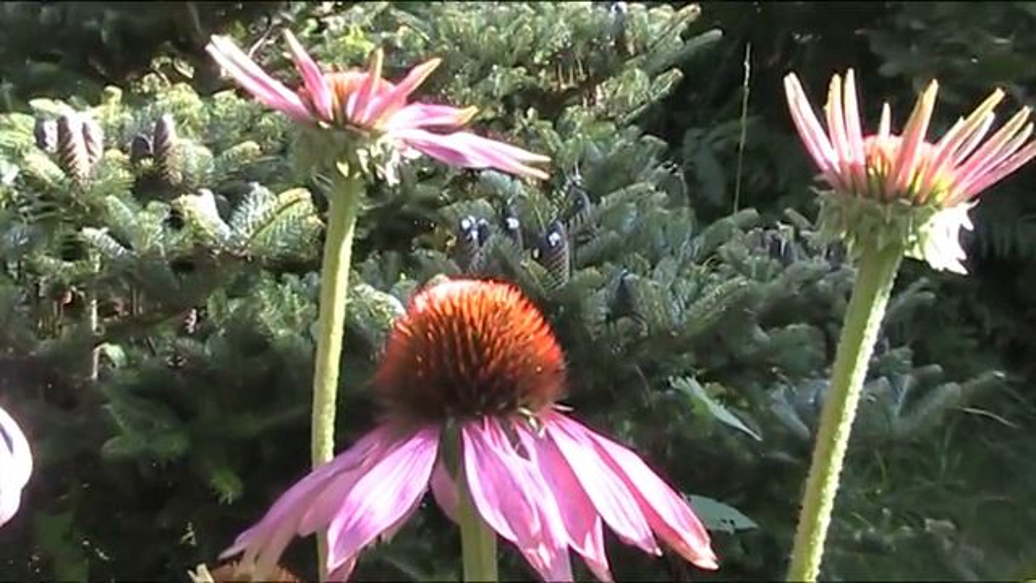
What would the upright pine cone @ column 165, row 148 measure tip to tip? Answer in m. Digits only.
0.05
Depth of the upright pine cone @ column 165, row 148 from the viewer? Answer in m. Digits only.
2.18
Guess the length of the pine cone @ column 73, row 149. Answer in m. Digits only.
0.05
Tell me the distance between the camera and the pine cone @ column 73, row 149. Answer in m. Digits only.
2.10
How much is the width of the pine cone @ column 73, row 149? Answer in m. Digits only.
0.02
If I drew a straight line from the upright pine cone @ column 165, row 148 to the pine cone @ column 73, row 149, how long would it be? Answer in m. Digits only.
0.10
